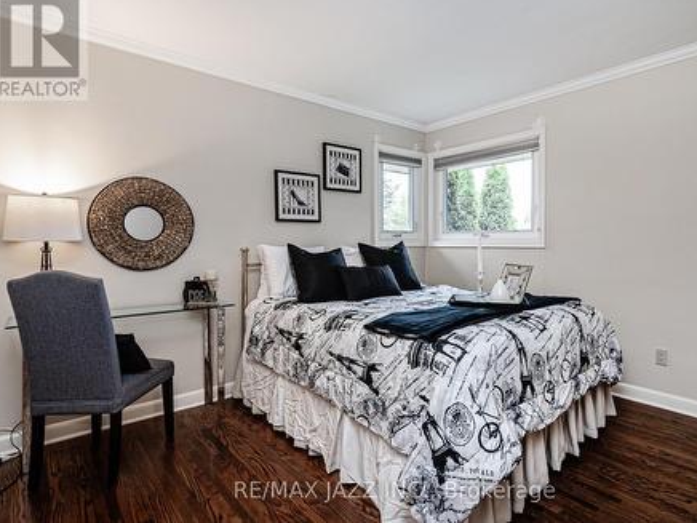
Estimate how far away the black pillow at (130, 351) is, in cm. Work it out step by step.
Endpoints: (129, 333), (136, 374)
Real span: about 23.1 cm
Span in pixels = sqrt((136 - 129)^2 + (374 - 333)^2) = 42 px
Focal length: about 400 px
Distance from the camera = focal length * real span / span in pixels = 400 * 23.1 / 42 = 220.0 cm
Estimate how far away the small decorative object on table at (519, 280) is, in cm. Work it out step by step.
Endpoints: (517, 263), (517, 302)
Real span: about 23.9 cm
Span in pixels = 302 - 263 = 39 px
Distance from the camera = focal length * real span / span in pixels = 400 * 23.9 / 39 = 245.1 cm
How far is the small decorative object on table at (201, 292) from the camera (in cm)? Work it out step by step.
Endpoints: (182, 292), (216, 292)
Real span: about 24.6 cm
Span in pixels = 216 - 182 = 34 px
Distance from the camera = focal length * real span / span in pixels = 400 * 24.6 / 34 = 289.4 cm
